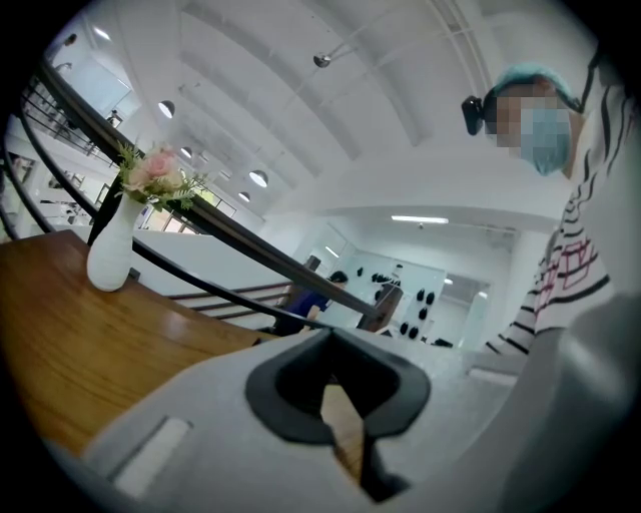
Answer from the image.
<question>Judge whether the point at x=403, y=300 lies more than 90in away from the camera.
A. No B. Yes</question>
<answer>B.</answer>
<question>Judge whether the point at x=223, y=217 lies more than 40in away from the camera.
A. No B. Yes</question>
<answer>A.</answer>
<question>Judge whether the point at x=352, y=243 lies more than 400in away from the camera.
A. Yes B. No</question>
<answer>B.</answer>
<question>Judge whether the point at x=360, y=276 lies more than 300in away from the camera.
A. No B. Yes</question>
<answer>A.</answer>
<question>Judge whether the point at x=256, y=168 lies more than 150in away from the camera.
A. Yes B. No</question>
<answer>A.</answer>
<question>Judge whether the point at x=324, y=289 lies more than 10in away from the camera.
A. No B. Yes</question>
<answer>B.</answer>
